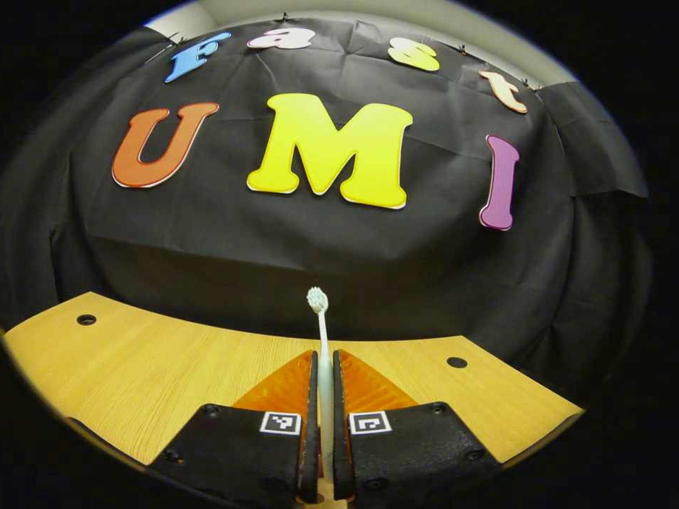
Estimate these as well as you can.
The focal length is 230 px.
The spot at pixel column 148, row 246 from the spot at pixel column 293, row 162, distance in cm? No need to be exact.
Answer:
roughly 37 cm
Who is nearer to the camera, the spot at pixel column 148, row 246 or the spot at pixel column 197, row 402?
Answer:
the spot at pixel column 197, row 402
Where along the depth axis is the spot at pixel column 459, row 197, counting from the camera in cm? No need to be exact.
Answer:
roughly 48 cm
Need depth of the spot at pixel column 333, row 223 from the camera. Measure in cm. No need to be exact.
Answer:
roughly 44 cm
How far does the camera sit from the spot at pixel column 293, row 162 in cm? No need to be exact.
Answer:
roughly 42 cm
